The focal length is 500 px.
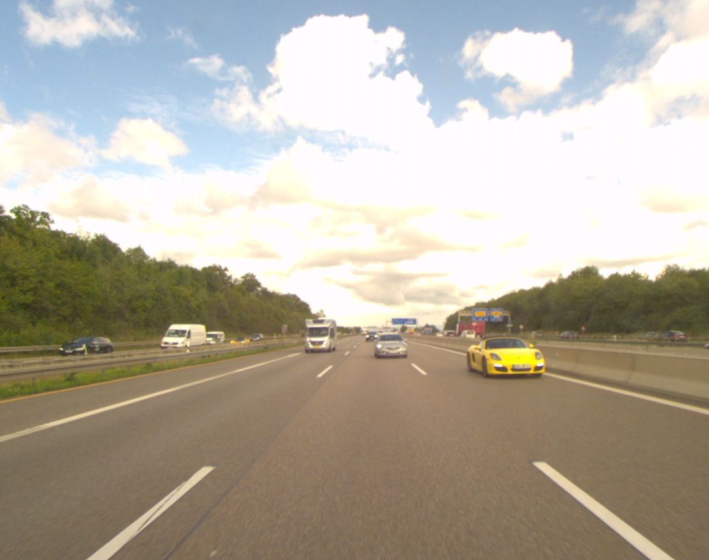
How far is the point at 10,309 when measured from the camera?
1480 inches

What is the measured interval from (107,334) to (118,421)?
45.2 meters

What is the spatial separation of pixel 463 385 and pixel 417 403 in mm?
3723

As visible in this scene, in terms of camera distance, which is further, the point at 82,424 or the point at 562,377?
the point at 562,377

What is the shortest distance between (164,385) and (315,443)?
11219 millimetres

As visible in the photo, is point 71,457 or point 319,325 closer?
point 71,457

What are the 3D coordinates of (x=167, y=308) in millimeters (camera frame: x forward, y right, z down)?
(66133, -24126, 4031)

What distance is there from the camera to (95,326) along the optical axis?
4808 centimetres

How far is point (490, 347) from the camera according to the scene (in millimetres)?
18545

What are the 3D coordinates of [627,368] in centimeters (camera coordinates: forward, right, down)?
(1263, 705, 232)

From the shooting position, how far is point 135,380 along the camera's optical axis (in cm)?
1943

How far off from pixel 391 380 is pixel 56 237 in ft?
186

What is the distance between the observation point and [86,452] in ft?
23.9

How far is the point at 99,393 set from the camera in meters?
15.3

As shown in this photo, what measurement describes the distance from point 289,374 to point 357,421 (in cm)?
1108

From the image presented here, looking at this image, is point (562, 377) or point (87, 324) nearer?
point (562, 377)

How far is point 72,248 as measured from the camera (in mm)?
54820

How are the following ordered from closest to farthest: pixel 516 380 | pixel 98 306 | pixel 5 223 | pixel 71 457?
pixel 71 457 < pixel 516 380 < pixel 5 223 < pixel 98 306

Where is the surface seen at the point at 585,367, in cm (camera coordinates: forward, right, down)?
(1511, 711, 273)

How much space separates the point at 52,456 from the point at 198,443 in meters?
1.99

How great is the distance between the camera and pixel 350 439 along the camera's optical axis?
24.9 ft

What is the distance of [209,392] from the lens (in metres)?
14.6

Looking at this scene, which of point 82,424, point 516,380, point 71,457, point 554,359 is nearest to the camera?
point 71,457
